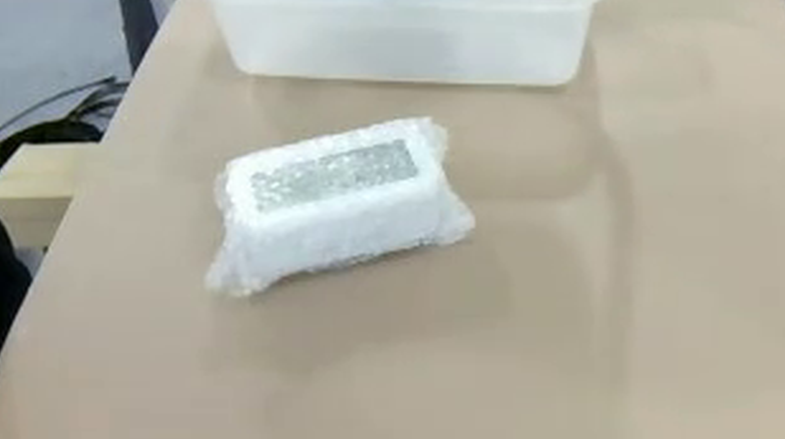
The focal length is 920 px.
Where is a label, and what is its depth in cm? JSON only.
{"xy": [334, 173], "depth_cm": 60.6}
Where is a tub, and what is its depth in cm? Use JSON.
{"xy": [547, 41], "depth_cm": 68.0}
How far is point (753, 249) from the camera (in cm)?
60.5
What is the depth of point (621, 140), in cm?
68.4
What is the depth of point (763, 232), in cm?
61.5
